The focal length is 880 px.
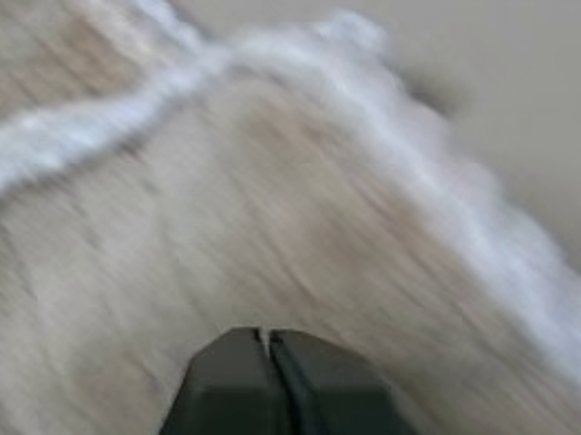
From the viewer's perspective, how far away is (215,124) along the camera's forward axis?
113 millimetres

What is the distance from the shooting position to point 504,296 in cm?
9.5

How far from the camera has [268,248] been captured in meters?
0.104

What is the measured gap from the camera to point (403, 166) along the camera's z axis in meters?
0.101

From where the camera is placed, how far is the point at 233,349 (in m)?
0.086

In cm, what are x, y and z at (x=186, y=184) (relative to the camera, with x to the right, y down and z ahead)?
(-1.3, -0.4, 11.1)

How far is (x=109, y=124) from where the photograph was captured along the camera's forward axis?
0.118 m

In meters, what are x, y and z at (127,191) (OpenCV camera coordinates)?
(-0.022, -0.004, 0.114)

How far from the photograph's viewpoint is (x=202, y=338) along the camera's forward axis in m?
0.104

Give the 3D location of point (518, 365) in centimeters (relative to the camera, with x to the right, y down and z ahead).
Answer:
(2.3, 1.5, 9.3)

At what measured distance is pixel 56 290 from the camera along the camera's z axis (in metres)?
0.112

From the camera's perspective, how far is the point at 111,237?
0.368ft

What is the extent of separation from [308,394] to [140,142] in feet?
0.175

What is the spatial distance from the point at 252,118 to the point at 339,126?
1.2cm

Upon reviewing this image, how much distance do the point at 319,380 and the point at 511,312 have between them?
2.7cm
